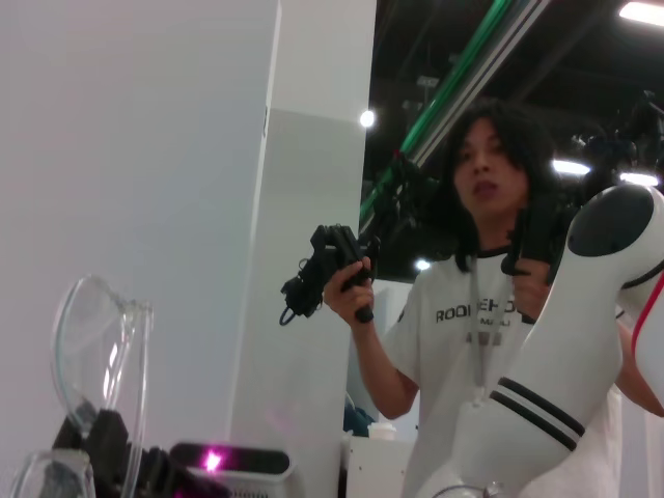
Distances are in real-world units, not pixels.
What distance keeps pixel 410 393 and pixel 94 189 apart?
66.8 centimetres

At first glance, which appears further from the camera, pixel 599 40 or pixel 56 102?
pixel 599 40

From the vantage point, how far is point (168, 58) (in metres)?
0.882

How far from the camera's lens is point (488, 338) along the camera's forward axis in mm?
1070

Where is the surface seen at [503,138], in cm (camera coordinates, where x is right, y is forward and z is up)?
(31.7, 112.9, 20.2)

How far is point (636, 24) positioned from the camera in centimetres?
409.8

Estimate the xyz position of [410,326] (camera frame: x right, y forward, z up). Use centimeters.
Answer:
(15.9, 118.2, -13.9)

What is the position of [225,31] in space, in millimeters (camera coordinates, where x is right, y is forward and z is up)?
(-142, 904, 314)

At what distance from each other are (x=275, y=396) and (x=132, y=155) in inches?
44.82

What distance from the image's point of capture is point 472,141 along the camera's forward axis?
1159 mm

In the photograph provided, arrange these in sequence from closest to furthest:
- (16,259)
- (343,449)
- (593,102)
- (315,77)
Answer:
(16,259) → (343,449) → (315,77) → (593,102)

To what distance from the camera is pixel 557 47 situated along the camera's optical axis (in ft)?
14.422

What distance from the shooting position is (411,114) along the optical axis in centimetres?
548.0

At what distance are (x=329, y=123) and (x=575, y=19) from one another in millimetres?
2866

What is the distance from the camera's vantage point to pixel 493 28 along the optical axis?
148.13 inches

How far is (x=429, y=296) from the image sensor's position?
45.87 inches

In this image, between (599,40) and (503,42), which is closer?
(503,42)

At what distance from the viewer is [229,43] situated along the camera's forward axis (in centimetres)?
90.1

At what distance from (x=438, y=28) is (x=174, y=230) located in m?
4.282

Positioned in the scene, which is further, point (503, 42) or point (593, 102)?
point (593, 102)

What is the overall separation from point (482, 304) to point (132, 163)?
24.48 inches

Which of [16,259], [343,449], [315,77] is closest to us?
[16,259]
